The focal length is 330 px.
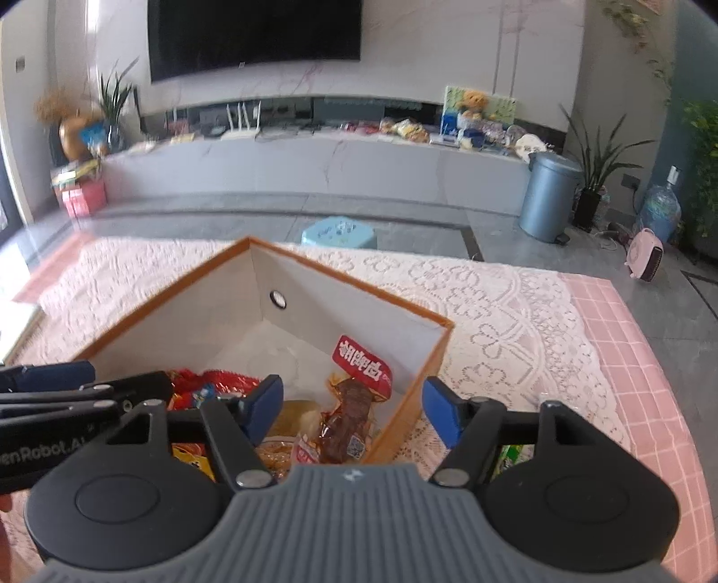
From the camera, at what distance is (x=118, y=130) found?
4.950ft

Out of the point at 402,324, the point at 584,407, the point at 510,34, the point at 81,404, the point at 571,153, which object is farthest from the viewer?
the point at 571,153

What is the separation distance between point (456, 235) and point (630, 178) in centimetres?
144.5

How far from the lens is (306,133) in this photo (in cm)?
150.3

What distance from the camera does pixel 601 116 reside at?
1311 millimetres

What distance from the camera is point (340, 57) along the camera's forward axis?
129.0 centimetres

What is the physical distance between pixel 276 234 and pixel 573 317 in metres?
1.169

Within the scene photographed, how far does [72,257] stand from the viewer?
493 mm

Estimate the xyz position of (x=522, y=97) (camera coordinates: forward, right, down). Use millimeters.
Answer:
(1371, 893, -1077)

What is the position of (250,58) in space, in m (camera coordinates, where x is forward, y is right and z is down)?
(1.304, -0.515, -1.216)

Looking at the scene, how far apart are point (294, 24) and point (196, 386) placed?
1.687 metres

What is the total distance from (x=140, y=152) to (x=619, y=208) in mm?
2984

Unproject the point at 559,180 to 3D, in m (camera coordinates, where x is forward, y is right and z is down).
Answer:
(1.210, 0.908, -0.535)

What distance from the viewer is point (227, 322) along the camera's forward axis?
33.3 centimetres

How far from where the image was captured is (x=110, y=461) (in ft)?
0.166

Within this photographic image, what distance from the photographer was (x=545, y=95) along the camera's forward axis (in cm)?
132.8

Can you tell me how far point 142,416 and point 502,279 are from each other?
490 millimetres

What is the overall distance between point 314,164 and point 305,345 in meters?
1.377

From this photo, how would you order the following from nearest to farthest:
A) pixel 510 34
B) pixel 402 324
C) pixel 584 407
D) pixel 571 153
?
1. pixel 402 324
2. pixel 584 407
3. pixel 510 34
4. pixel 571 153

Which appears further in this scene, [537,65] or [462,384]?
[537,65]

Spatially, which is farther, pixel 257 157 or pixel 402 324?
pixel 257 157

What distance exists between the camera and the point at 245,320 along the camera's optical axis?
0.357 meters
